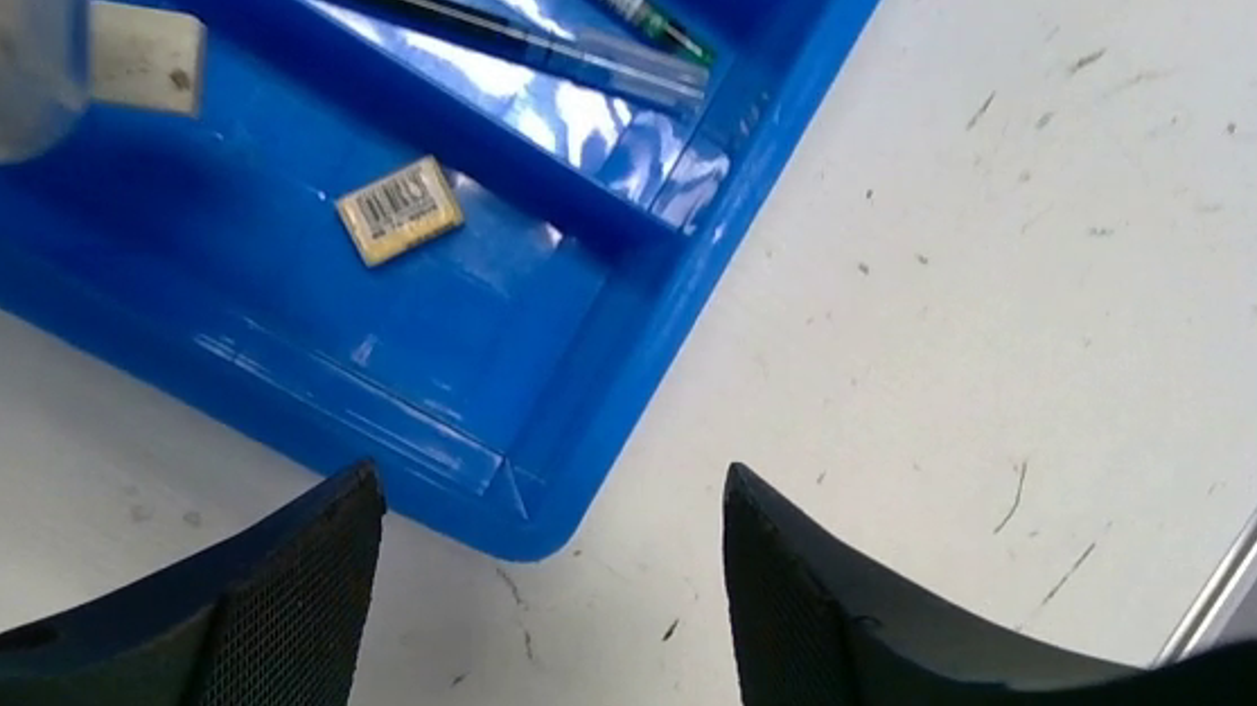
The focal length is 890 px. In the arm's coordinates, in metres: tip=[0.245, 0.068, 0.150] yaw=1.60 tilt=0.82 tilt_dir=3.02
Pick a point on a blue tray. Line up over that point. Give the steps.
Blue tray: pixel (493, 359)
Going straight down, the gripper lands at: (499, 400)
Offset right in the picture ≈ -0.003 m
Offset up in the picture ≈ 0.013 m
Picture right, in the arm's axes = (cos(yaw), sin(yaw)) = (cos(1.60), sin(1.60)) = (-0.029, 1.000)
Picture up, in the arm's axes = (-sin(yaw), cos(yaw)) = (-1.000, -0.029)
Move = offset right × picture right + offset up × picture up = -0.003 × (-0.029, 1.000) + 0.013 × (-1.000, -0.029) = (-0.013, -0.003) m
Target = tip + move = (0.245, 0.068) + (-0.013, -0.003) = (0.232, 0.065) m
Length of the move = √((-0.013)² + (-0.003)²) = 0.013 m
Already lined up (within 0.02 m)? 0.013 < 0.02, so yes
